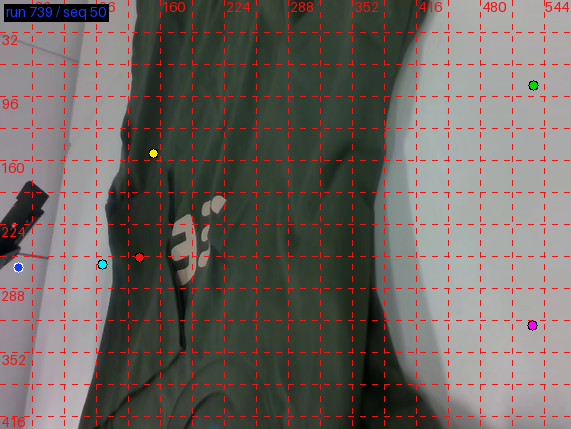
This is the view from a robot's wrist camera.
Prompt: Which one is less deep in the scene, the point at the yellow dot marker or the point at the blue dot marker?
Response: point at the yellow dot marker

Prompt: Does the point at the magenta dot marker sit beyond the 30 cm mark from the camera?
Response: no

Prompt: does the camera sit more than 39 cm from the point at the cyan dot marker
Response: yes

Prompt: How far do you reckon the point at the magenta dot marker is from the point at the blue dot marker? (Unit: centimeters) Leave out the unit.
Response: 90.8

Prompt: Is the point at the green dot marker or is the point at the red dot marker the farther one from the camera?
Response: point at the red dot marker

